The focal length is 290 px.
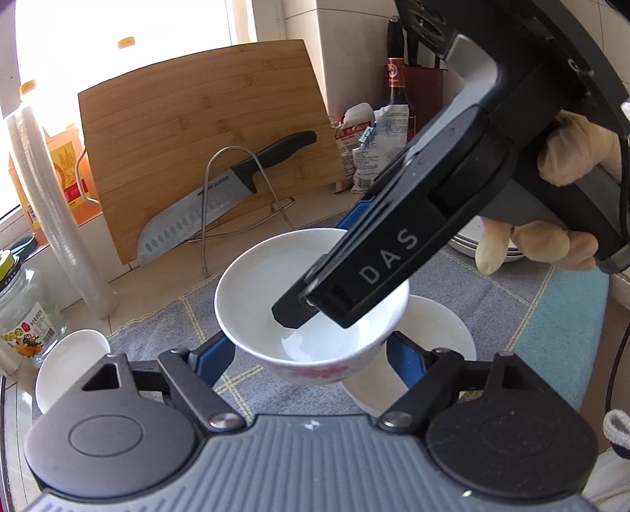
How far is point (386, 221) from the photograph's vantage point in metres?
0.075

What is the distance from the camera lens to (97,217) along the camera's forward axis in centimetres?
33.9

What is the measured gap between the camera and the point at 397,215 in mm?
74

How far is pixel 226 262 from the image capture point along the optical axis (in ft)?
1.276

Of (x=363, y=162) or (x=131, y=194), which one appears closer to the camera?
(x=131, y=194)

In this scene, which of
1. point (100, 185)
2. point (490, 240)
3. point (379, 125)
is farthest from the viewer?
point (379, 125)

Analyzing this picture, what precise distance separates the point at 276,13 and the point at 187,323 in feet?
1.920

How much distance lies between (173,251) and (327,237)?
329 mm

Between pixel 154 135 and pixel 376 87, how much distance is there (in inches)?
18.16

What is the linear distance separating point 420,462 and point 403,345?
85 millimetres

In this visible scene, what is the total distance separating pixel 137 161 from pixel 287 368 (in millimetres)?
331

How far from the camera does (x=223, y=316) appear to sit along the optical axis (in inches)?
5.86

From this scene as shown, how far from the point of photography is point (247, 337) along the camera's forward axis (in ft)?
0.519

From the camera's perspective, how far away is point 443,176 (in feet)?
0.220

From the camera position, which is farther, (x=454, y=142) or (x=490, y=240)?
(x=490, y=240)

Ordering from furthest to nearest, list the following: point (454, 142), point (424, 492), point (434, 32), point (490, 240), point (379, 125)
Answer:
point (379, 125)
point (490, 240)
point (434, 32)
point (454, 142)
point (424, 492)

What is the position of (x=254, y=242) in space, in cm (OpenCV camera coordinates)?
(-8.4, -3.1, 42.0)

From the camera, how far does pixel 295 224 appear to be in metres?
0.447

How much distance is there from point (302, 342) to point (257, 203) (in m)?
0.258

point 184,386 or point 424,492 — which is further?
point 184,386

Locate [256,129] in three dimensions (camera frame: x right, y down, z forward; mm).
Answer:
(-78, -186, 371)

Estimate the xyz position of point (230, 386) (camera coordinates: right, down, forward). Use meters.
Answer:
(-0.075, 0.111, 0.244)

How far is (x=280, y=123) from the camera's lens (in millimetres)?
385
